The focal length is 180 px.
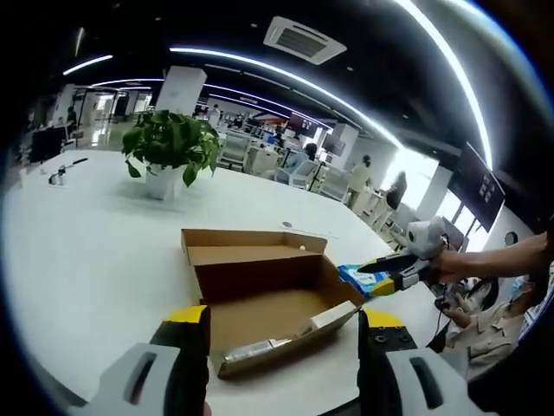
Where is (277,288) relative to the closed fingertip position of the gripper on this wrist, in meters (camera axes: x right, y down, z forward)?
(-0.015, 0.088, 0.264)

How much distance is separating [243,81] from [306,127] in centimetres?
339.2

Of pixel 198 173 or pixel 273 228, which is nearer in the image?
pixel 273 228

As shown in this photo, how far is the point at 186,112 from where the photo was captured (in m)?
4.00

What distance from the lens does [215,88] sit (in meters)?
4.57

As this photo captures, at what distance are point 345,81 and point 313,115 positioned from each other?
3.08 meters

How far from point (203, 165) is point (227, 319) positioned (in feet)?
1.70

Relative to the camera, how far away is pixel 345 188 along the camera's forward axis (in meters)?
3.07

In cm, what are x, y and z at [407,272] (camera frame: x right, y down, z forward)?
(22.0, 8.5, 26.9)

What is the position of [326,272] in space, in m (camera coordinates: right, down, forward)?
(0.096, 0.108, 0.406)

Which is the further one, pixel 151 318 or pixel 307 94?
pixel 307 94

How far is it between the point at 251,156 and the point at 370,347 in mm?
3316

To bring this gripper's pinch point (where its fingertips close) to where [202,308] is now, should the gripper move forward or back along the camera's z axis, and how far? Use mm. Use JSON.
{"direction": "back", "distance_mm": 26}

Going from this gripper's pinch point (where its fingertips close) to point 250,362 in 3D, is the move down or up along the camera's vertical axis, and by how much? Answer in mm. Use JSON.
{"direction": "down", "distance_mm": 134}

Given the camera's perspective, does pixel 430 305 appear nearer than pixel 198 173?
Yes

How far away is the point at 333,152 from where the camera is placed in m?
3.56

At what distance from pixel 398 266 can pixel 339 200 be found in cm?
295.6

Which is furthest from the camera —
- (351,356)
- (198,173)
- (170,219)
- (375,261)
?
(198,173)

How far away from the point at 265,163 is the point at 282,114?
12.949ft

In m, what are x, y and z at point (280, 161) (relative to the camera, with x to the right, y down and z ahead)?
(-0.096, -1.124, 3.074)

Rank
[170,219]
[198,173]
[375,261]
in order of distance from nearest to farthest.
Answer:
[375,261], [170,219], [198,173]

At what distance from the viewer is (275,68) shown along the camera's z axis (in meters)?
2.80

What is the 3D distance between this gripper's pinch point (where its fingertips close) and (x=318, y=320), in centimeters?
19.2

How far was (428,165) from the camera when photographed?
3.59 m

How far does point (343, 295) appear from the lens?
365 millimetres

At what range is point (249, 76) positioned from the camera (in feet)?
12.43

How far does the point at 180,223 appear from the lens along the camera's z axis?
0.45 metres
